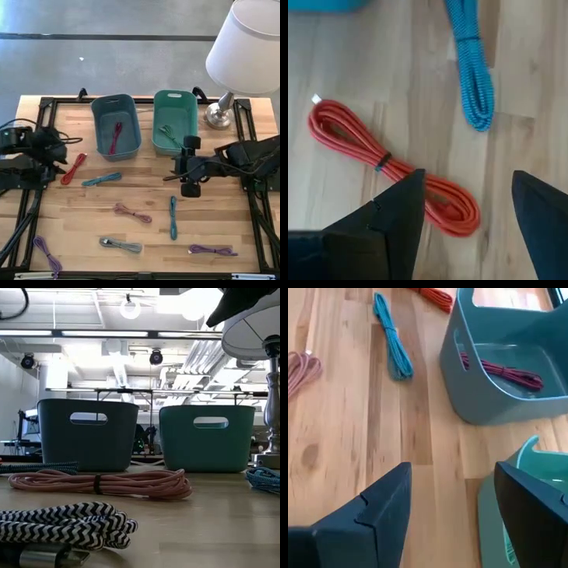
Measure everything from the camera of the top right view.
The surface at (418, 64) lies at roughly 8.6 inches from the camera.
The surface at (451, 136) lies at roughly 8.4 inches from the camera.
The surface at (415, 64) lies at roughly 8.6 inches from the camera.
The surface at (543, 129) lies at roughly 8.8 inches from the camera.
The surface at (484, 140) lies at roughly 8.5 inches from the camera.
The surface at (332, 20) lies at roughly 8.5 inches from the camera.
